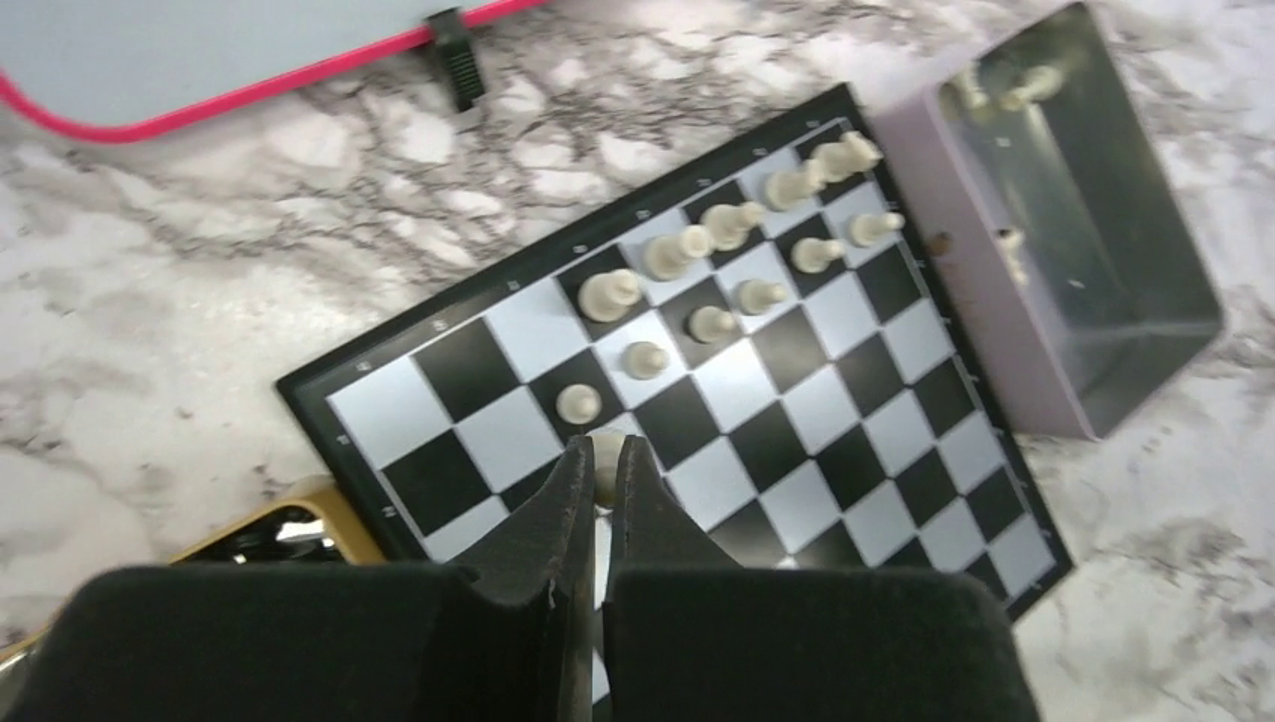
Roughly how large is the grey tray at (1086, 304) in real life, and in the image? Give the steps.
True size ≈ 20.5 cm
Edges: (976, 54), (1135, 408)
Apparent size = sqrt((1135 - 976)^2 + (408 - 54)^2) = 388 px
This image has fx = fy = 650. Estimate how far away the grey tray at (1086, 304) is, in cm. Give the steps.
Distance from the camera = focal length * true size / apparent size = 650 * 20.5 / 388 = 34.3 cm
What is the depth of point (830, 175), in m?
0.29
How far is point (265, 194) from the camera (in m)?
0.25
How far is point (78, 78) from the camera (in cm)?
19.9
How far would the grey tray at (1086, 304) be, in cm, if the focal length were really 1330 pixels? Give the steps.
Distance from the camera = focal length * true size / apparent size = 1330 * 20.5 / 388 = 70.3 cm
